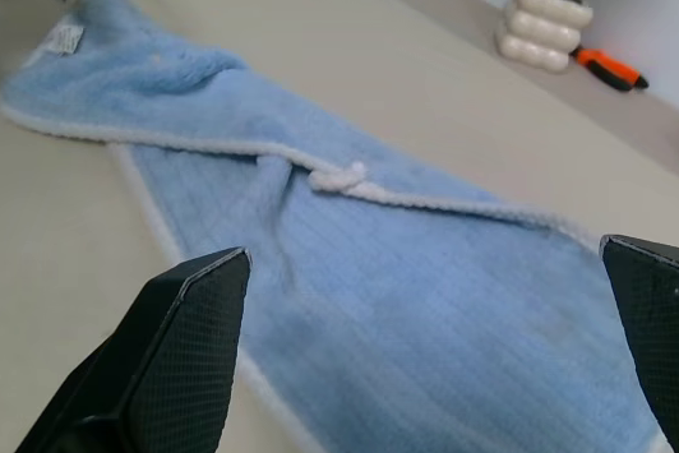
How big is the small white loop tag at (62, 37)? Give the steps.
Actual size ≈ 2.0 cm
Opposite edges: (50, 33), (79, 43)
Size in the image = √((79 - 50)² + (43 - 33)²) = 31 px
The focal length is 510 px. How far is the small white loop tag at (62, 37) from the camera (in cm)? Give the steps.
Distance from the camera = focal length × actual size / size in the image = 510 × 2.0 / 31 = 32.9 cm
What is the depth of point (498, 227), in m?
0.32
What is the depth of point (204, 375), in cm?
7.7
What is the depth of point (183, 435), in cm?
6.8
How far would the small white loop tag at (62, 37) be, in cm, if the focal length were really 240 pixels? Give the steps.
Distance from the camera = focal length × actual size / size in the image = 240 × 2.0 / 31 = 15.5 cm
